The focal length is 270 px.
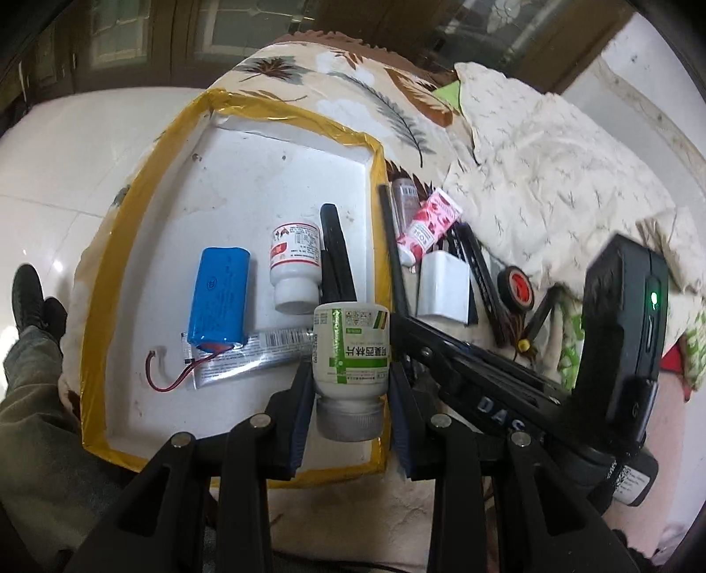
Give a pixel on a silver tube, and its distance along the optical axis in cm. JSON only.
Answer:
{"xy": [247, 359], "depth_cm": 15.6}

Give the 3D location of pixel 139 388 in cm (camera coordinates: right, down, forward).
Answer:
(-13.7, 6.0, 12.8)

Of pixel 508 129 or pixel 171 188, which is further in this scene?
pixel 508 129

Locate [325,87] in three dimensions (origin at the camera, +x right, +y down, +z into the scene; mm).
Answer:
(-37, -304, 307)

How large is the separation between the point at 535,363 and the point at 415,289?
0.636 ft

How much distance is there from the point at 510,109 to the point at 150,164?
24.86 inches

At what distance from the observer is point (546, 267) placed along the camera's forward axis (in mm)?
305

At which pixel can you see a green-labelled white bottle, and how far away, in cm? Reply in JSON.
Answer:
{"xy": [351, 348], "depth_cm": 10.1}

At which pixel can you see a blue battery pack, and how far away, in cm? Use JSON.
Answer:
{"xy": [219, 300], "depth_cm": 14.9}

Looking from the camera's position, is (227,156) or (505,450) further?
(227,156)

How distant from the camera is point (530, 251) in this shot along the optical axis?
11.51 inches

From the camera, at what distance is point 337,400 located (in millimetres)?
102

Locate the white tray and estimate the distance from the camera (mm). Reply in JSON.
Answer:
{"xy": [137, 249], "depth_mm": 142}

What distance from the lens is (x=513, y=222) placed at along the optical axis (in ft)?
0.94

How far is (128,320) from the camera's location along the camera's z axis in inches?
5.30

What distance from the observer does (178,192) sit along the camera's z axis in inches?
6.99

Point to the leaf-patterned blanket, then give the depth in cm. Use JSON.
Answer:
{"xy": [353, 79], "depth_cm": 35.1}

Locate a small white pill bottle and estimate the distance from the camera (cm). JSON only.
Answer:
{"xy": [294, 265], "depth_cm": 16.7}

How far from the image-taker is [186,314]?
0.16m

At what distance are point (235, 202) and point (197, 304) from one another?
9.8 centimetres

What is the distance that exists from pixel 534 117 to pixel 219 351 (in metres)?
0.66

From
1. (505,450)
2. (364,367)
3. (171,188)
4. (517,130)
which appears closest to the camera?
(505,450)

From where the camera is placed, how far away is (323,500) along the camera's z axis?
15.0 centimetres
